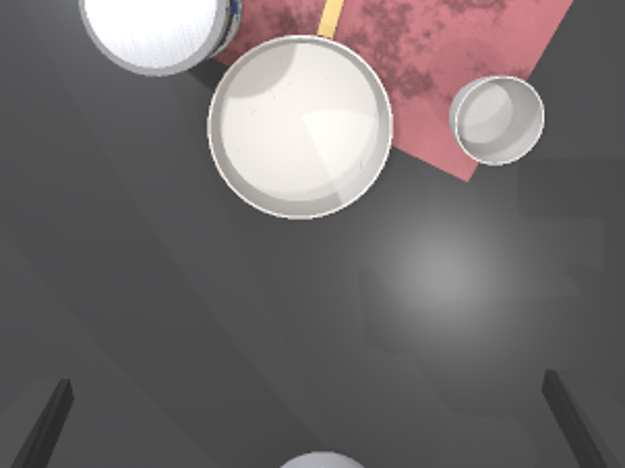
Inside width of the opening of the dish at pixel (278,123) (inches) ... 4
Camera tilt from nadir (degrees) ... 19
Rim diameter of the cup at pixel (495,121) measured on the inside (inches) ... 2
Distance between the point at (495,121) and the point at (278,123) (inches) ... 6
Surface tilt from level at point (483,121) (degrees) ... 0
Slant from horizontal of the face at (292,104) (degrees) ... 0
